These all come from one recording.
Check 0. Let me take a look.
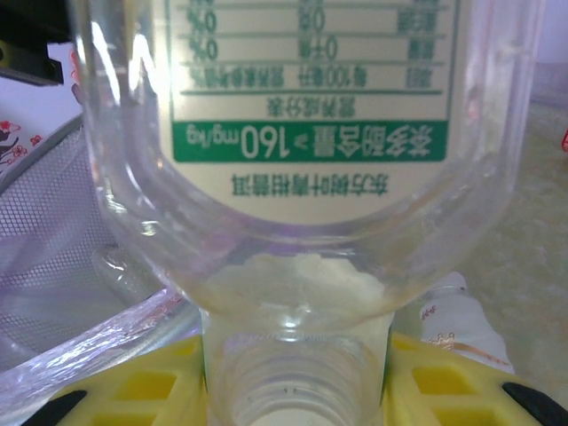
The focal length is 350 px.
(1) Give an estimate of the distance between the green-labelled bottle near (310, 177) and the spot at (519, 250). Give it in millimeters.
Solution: 386 mm
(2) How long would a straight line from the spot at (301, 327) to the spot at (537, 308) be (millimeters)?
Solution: 345 mm
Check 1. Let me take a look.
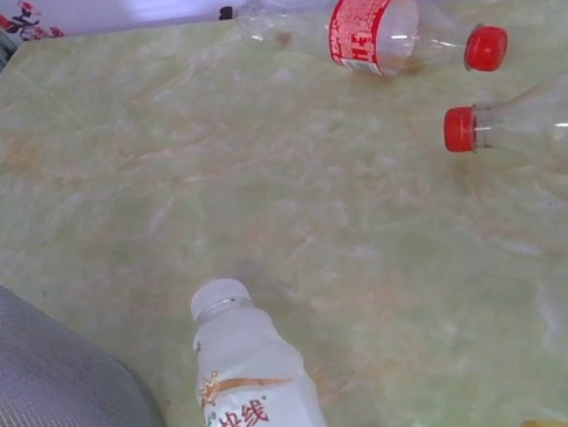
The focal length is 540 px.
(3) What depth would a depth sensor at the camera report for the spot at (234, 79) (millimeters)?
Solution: 536 mm
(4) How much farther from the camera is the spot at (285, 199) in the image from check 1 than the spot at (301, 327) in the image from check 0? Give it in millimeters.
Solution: 358 mm
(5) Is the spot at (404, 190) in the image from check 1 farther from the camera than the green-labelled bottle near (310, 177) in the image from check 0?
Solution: Yep
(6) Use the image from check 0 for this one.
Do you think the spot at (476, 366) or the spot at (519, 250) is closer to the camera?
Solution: The spot at (476, 366)
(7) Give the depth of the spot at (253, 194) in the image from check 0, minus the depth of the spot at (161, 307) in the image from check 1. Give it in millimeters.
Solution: -355 mm
